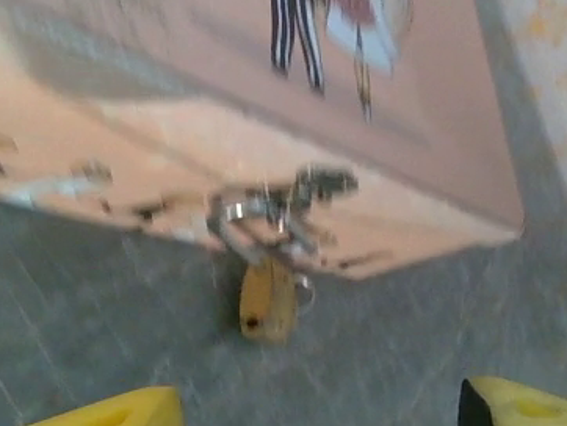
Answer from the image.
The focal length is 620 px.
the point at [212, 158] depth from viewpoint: 0.165 meters.
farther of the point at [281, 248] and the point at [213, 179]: The point at [281, 248].
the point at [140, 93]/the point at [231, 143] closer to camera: The point at [140, 93].
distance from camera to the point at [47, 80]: 0.126 meters.
